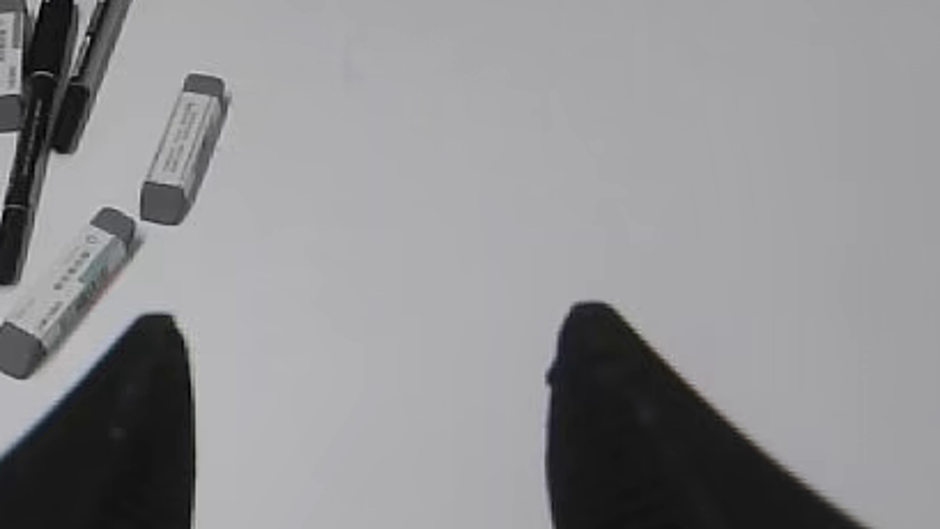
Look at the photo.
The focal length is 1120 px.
1. If a marble started at the erasers and rolled straight toward the right edge of the photo, would it cross the photo's centre line?
A) yes
B) no
A
2. If a spotlight crossed the photo starting at the left edge, would it light the erasers after or before lighting the centre?
A) before
B) after
A
